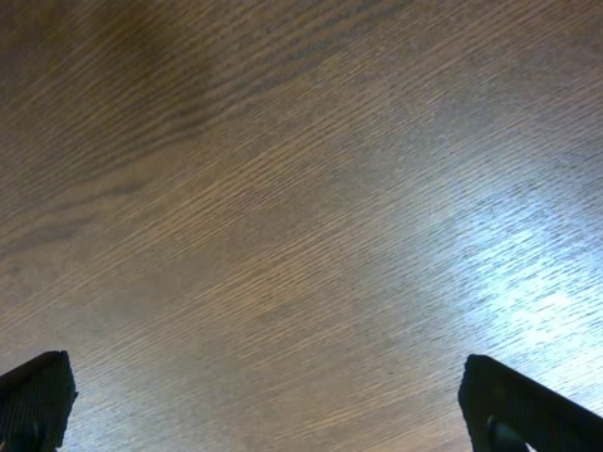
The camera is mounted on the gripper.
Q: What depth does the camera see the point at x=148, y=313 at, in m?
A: roughly 0.239 metres
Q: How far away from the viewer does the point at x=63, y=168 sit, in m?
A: roughly 0.211 metres
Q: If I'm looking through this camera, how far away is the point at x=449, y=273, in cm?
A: roughly 22.9 centimetres
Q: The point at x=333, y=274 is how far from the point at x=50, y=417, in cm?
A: roughly 16.5 centimetres
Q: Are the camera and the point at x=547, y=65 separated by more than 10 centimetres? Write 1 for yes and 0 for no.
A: 1
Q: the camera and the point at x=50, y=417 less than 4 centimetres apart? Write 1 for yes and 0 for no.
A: 0
